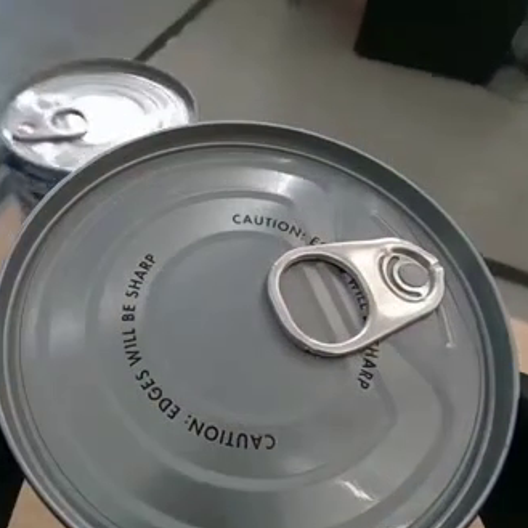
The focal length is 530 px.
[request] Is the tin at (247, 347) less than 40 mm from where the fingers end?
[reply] yes
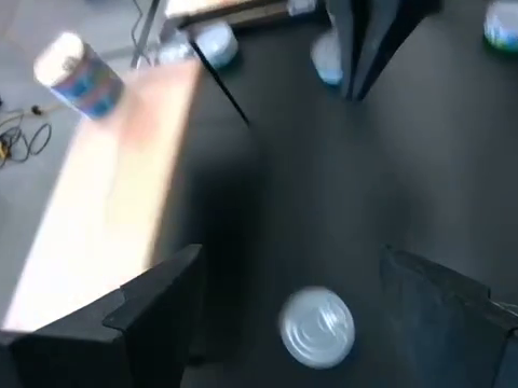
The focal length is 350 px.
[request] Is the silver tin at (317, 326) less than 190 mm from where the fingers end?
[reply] no
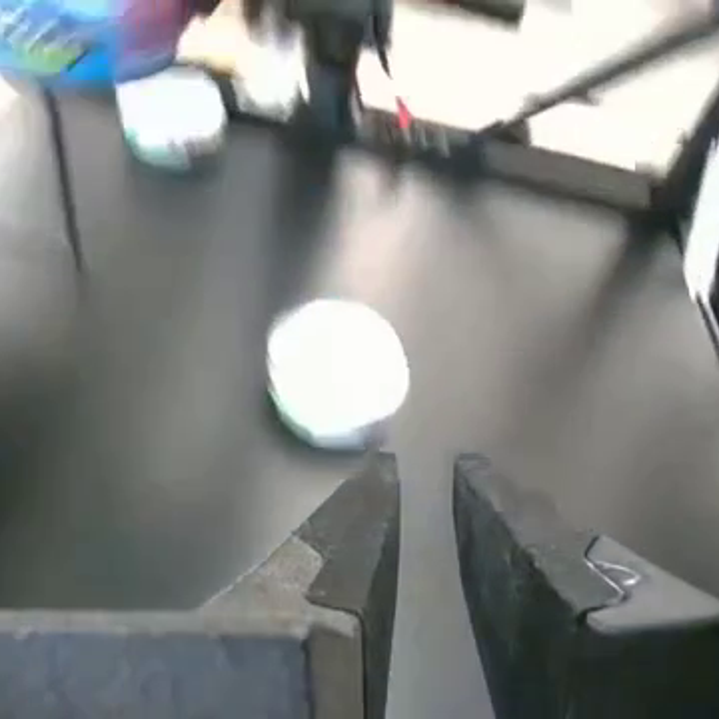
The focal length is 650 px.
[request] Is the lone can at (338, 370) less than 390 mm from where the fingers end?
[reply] yes
